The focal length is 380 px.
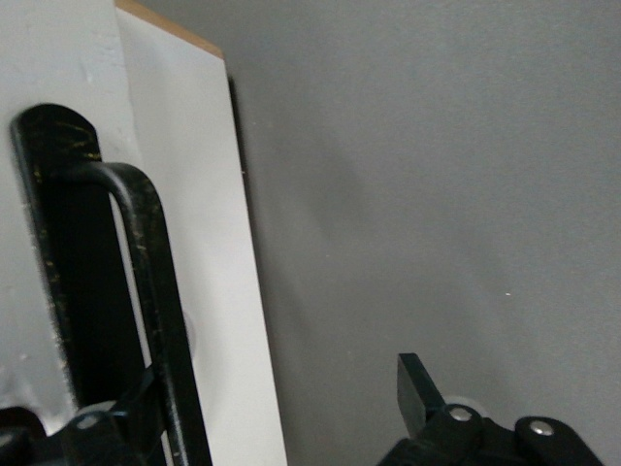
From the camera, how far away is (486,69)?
0.725 ft

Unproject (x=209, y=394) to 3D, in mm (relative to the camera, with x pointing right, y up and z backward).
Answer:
(-56, -85, -202)

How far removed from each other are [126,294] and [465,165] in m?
0.202

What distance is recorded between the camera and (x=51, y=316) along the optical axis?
12.7 cm

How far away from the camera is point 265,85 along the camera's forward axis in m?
0.265

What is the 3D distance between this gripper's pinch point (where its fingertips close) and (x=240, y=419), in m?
0.089

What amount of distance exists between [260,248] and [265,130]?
3.45 inches

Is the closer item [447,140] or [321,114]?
[447,140]

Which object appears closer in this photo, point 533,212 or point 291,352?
point 533,212

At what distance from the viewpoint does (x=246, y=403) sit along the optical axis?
238 mm

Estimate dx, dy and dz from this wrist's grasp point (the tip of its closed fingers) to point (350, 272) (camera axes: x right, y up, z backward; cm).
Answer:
(3.7, 3.7, -10.7)

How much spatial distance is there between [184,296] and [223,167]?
0.088 m

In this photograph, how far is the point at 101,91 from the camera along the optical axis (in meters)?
0.152

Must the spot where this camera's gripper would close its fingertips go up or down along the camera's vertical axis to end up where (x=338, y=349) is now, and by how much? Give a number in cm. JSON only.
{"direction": "down", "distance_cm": 2.4}

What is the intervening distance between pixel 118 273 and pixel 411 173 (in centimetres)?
18.0

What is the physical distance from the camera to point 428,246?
0.251 meters

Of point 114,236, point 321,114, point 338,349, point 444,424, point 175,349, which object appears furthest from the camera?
point 338,349

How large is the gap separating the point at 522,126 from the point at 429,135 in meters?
0.053

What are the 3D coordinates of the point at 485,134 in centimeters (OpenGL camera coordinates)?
(10.5, 6.3, -22.8)

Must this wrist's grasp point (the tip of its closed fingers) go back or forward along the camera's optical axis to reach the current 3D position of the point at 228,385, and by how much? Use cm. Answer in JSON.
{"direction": "forward", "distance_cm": 5.7}

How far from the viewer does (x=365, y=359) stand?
0.281 metres

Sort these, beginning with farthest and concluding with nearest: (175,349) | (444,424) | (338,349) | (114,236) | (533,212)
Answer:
(338,349)
(533,212)
(114,236)
(175,349)
(444,424)

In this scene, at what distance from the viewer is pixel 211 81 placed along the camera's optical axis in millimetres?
230

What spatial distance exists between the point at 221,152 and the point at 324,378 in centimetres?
18.6

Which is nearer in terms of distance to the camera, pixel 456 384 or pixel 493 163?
pixel 493 163

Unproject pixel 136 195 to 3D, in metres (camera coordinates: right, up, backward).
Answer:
(-0.056, 0.013, -0.118)

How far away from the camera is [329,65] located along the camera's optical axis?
24.9 centimetres
